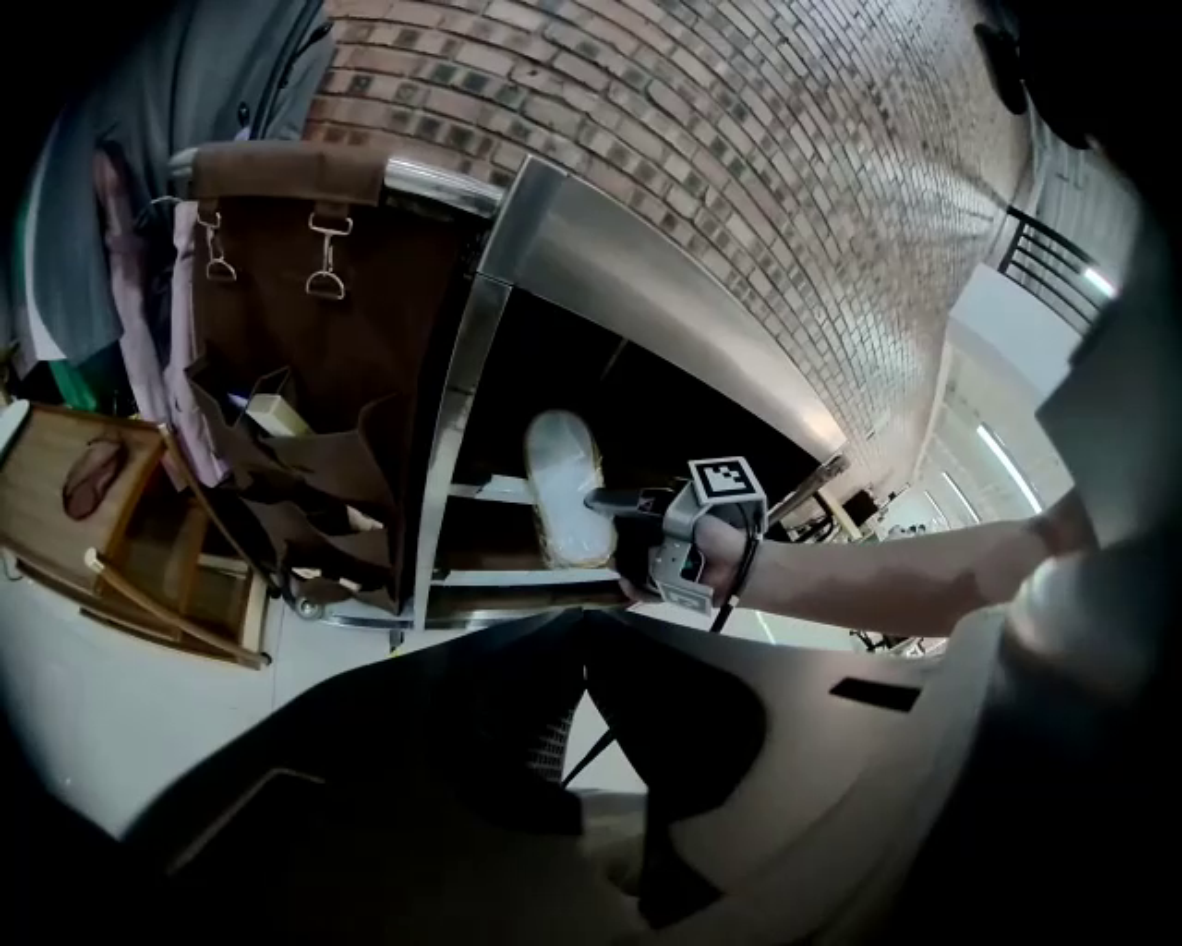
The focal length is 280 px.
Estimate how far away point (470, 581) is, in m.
0.518
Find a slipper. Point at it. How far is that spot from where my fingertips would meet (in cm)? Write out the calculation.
Where the fingertips would meet: pixel (604, 594), depth: about 11.0 cm
Slipper: pixel (564, 486), depth: about 34.9 cm
Forward = object depth - fingertip depth = 34.9 - 11.0 = 23.9 cm
Right of the fingertips: about -3.4 cm
Down from the fingertips: about -2.7 cm
Straight-line distance = sqrt(forward^2 + right^2 + down^2) = sqrt(23.9^2 + (-3.4)^2 + (-2.7)^2) = 24.3 cm
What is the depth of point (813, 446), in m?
0.436
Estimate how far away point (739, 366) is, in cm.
25.5
